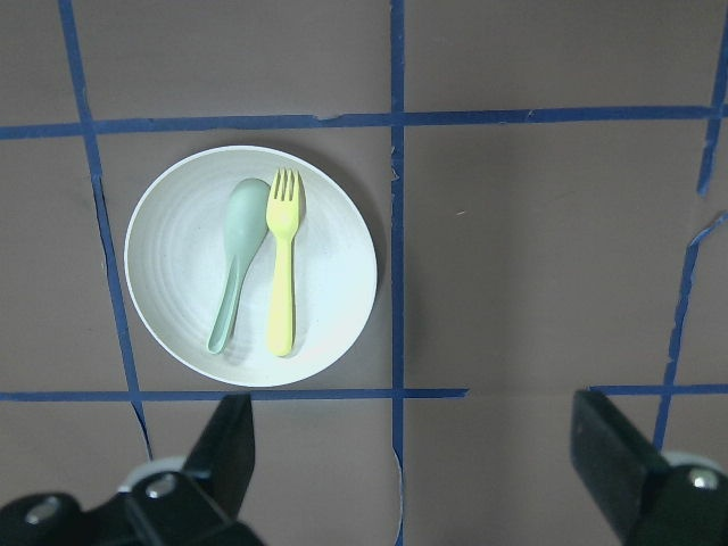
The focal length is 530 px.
[request] How far ahead of your fingertips is the spoon at 246,228, counting only the way the gripper faces, in millimetres?
[reply] about 262 mm
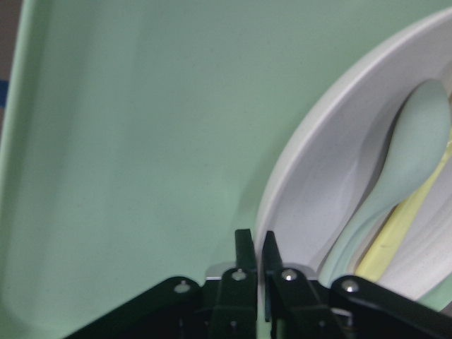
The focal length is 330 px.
[request] How far ahead of your fingertips is the spoon at 419,138, counting only the way the gripper faces, in millimetres?
[reply] about 26 mm
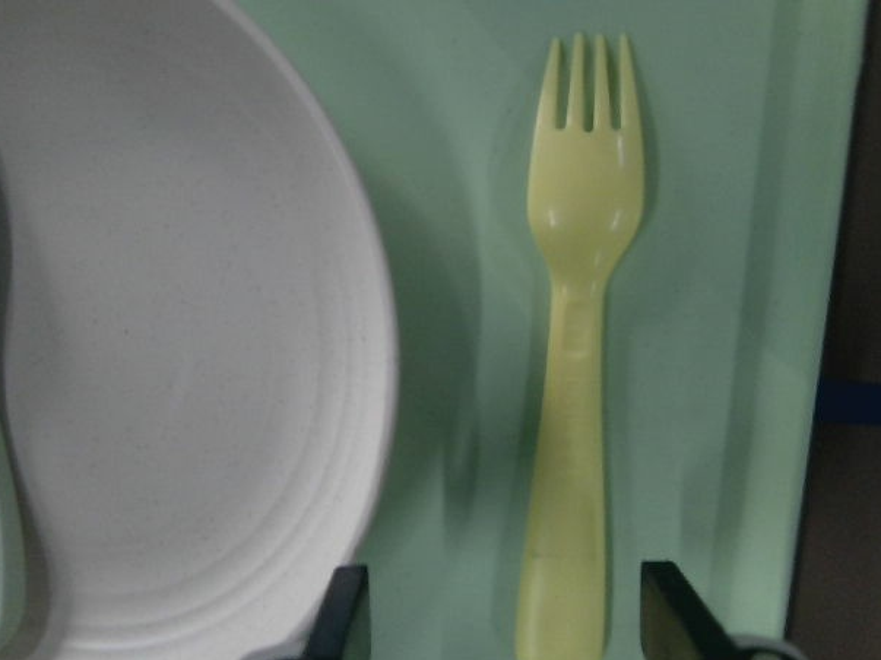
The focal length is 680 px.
[request] How far ahead of your fingertips is the spoon at 3,546, counting only the way the gripper faces, in millimetres?
[reply] about 22 mm
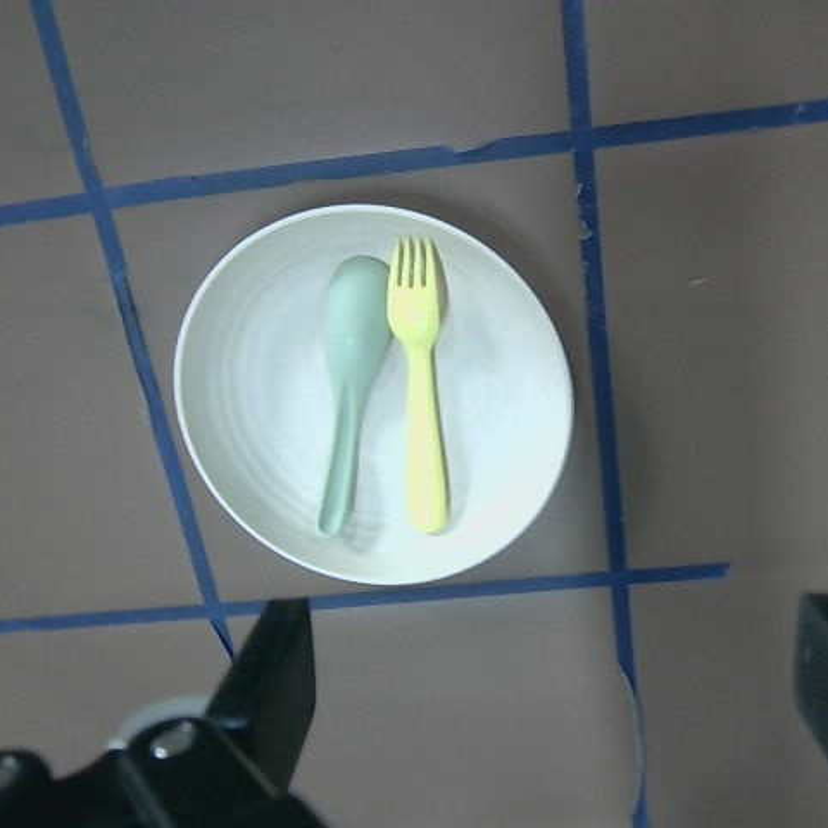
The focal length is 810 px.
[request] How far ahead of your fingertips is the spoon at 356,328, counting only the way the gripper faces, in millimetres?
[reply] about 246 mm
